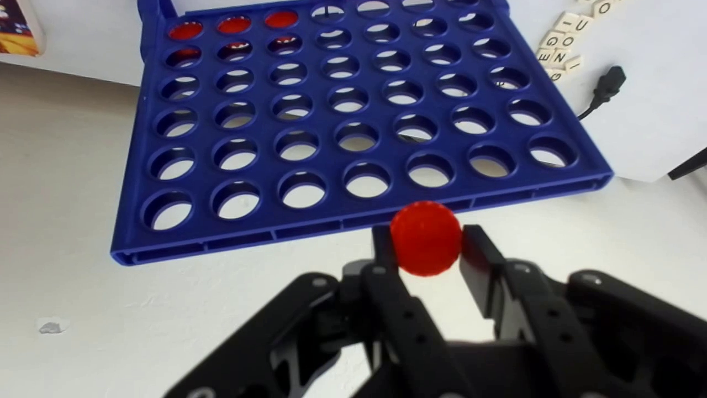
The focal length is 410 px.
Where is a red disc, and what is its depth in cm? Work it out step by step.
Pixel: (426, 231)
Endpoints: (418, 201), (436, 274)
Size in the image = √((436 − 418)² + (274 − 201)²) = 75 px
True size ≈ 3.0 cm
Distance = focal length × true size / size in the image = 410 × 3.0 / 75 = 16.4 cm
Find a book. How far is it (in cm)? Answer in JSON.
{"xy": [20, 31], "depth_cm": 30.9}
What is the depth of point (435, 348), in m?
0.085
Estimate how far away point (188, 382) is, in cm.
8.3
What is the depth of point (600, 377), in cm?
7.5
